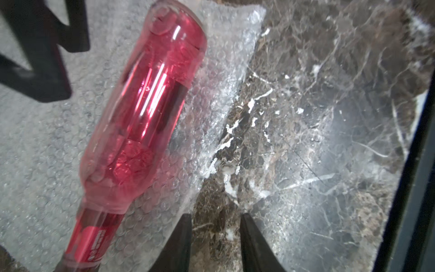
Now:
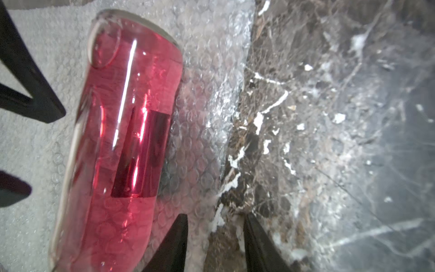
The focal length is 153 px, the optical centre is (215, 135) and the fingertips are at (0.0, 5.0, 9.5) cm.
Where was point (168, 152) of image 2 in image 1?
[180, 115]
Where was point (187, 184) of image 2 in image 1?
[192, 140]
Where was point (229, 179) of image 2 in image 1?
[224, 141]
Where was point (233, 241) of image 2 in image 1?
[221, 185]
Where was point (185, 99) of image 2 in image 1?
[200, 79]
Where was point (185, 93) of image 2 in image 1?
[200, 74]
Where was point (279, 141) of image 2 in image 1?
[262, 119]
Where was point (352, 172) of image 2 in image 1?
[303, 144]
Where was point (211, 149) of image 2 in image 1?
[216, 117]
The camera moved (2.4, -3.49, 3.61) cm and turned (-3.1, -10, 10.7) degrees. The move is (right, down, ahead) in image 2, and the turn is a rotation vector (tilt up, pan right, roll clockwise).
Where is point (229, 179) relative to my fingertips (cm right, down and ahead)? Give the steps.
Match in image 1: (224, 141)
Lens distortion: small
With the camera's turn undone = (224, 141) rotated by (3.1, 10, -10.7) degrees = (251, 128)
Shift in y = 128 - 179 = -51 px
Pixels from centre = 128 - 135 = -7 px
Depth = (focal length · move down - pixels from centre · move ahead) / shift = (153 · (-3.49) - (-7) · 3.61) / (-51) = (-533.97 - (-25.27)) / (-51) = -508.7 / (-51) = 10.0 cm
Right of the camera ≈ 0.9 cm
Down from the camera ≈ 2.7 cm
Offset = (right, down, depth) - fingertips = (0.9, 2.7, 10.0) - (0.0, 5.0, 9.5) = (0.9, -2.3, 0.5) cm
Would the fingertips close on that exact spot? no
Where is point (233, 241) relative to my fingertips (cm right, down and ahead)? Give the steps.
Match in image 1: (221, 185)
Lens distortion: small
With the camera's turn undone = (221, 185) rotated by (3.1, 10, -10.7) degrees = (256, 173)
Shift in y = 173 - 241 = -68 px
Pixels from centre = 173 - 135 = 38 px
Depth = (focal length · move down - pixels from centre · move ahead) / shift = (153 · (-3.49) - 38 · 3.61) / (-68) = (-533.97 - 137.18) / (-68) = -671.15 / (-68) = 9.9 cm
Right of the camera ≈ 1.2 cm
Down from the camera ≈ 6.4 cm
Offset = (right, down, depth) - fingertips = (1.2, 6.4, 9.9) - (0.0, 5.0, 9.5) = (1.2, 1.4, 0.4) cm
Would the fingertips close on that exact spot? maybe
